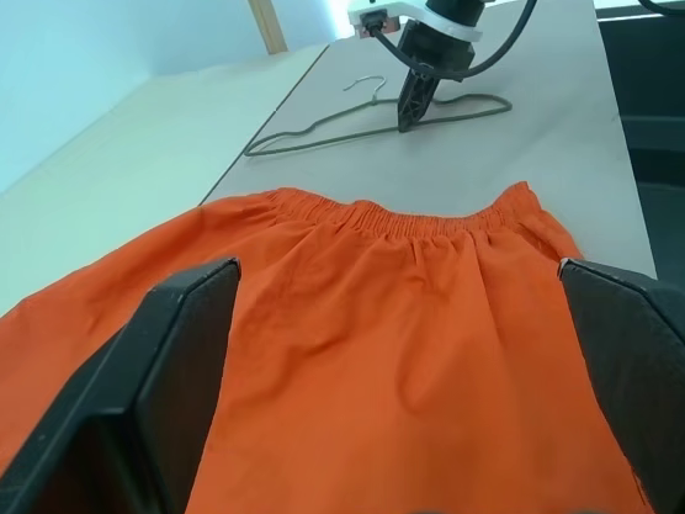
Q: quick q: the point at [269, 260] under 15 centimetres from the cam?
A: Nope
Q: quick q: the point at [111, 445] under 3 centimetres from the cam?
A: Nope
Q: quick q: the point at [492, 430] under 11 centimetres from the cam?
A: Nope
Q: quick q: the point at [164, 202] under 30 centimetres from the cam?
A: Nope
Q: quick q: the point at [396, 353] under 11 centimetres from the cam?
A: Nope
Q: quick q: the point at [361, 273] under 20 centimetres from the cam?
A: Nope
